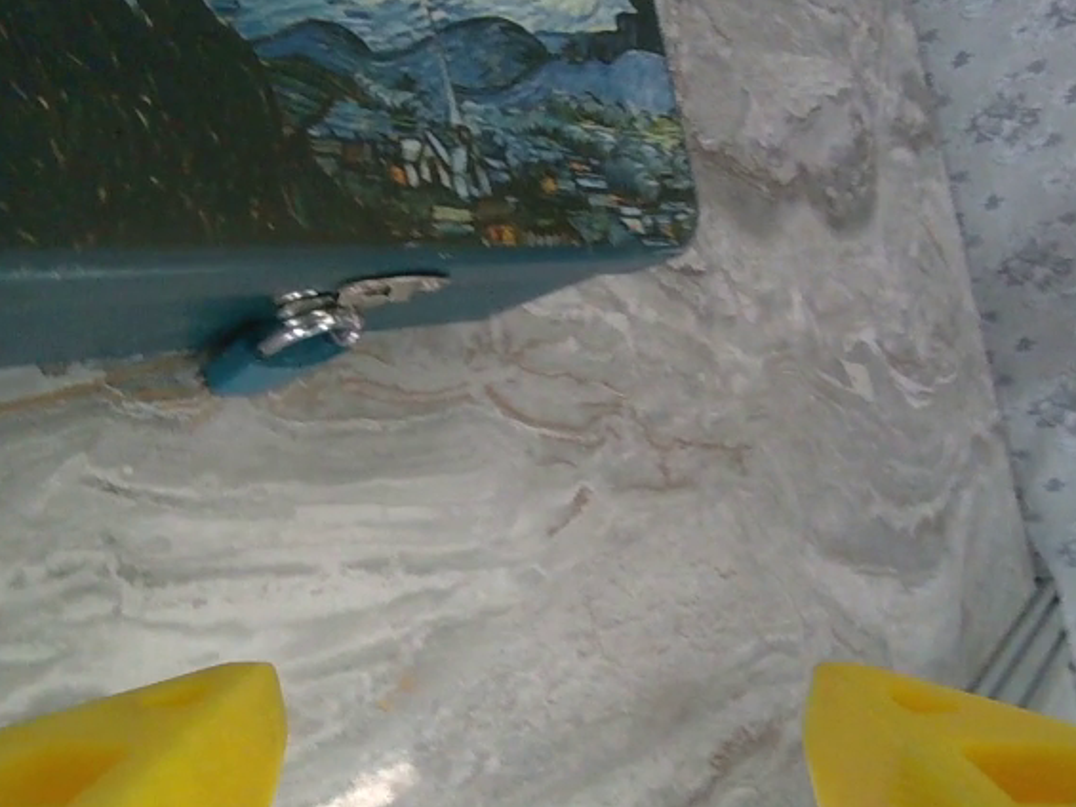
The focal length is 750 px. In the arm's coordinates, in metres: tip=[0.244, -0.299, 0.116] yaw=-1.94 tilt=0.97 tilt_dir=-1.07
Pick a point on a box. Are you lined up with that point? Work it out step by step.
Box: at (393, 120)
Going straight down, the gripper lands at: (231, 660)
Offset right in the picture ≈ -0.012 m (measured parallel to the ground, though from here the point appears right of the landing spot)
Offset up in the picture ≈ 0.090 m
Picture right, in the arm's axes = (cos(yaw), sin(yaw)) = (cos(-1.94), sin(-1.94)) = (-0.361, -0.933)
Picture up, in the arm's axes = (-sin(yaw), cos(yaw)) = (0.933, -0.361)
Move = offset right × picture right + offset up × picture up = -0.012 × (-0.361, -0.933) + 0.090 × (0.933, -0.361) = (0.088, -0.021) m
Target = tip + move = (0.244, -0.299) + (0.088, -0.021) = (0.332, -0.320) m
Length of the move = √(0.088² + (-0.021)²) = 0.090 m
Lined up (within 0.02 m)? 0.090 ≥ 0.02, so no
